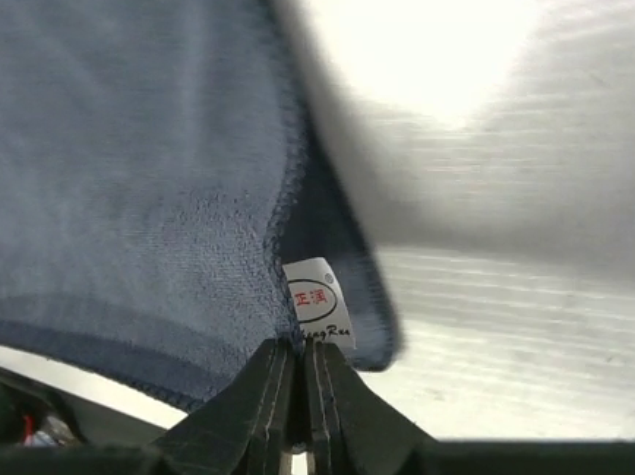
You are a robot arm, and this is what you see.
does the spot at pixel [587, 186] sit closer to the lens than the spot at pixel [43, 187] does
Yes or no? Answer: yes
What depth does the camera see the spot at pixel [408, 111] at? Answer: Close to 0.150 m.
0.3 m — is the spot at pixel [54, 430] closer than that to the camera? Yes or no? Answer: no
Please determine whether the spot at pixel [151, 335] is closer to the camera than the spot at pixel [571, 335]. Yes or no? Answer: no
